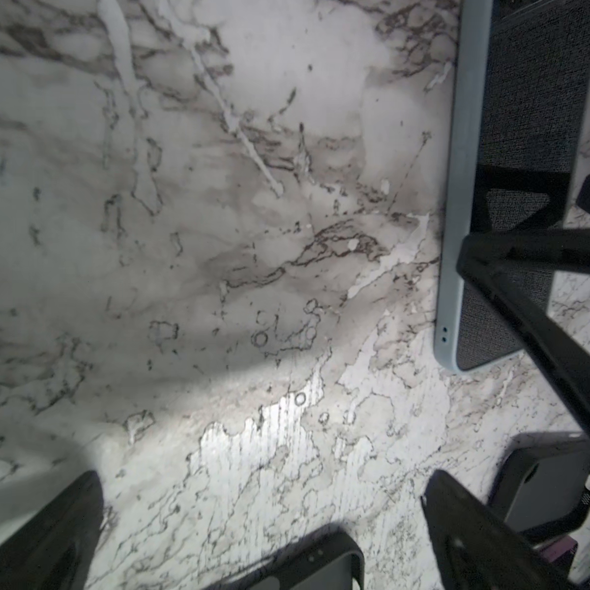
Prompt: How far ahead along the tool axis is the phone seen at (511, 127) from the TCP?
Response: Estimated 3.3 inches.

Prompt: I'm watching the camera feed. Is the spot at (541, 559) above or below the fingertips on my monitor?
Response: The spot at (541, 559) appears below the fingertips in the image.

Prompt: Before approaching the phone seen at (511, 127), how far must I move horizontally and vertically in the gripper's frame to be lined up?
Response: The gripper should go 4.0 inches to the right and 3.4 inches up.

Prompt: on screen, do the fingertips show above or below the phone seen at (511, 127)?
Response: The fingertips appear below the phone seen at (511, 127) in the image.

